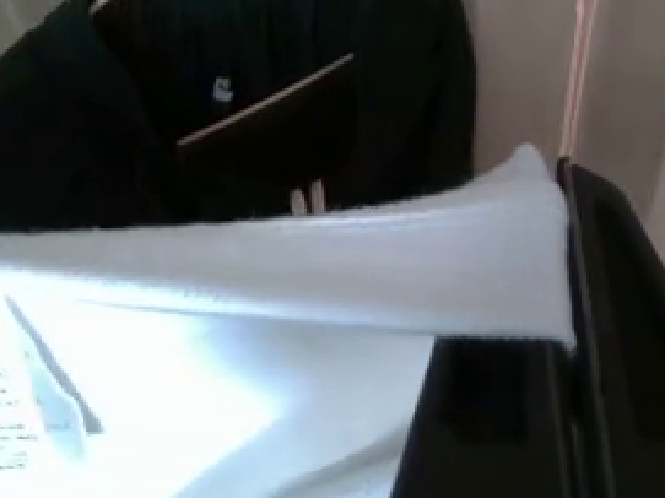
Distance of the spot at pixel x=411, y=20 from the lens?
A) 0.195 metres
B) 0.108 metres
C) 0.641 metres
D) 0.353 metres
C
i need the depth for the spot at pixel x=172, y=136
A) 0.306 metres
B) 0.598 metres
B
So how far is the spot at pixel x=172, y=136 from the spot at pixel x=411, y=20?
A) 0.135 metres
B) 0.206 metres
B
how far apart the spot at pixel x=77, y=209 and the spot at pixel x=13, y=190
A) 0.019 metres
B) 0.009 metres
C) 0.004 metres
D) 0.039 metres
D
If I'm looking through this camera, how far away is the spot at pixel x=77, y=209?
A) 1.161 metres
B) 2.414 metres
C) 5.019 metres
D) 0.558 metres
D
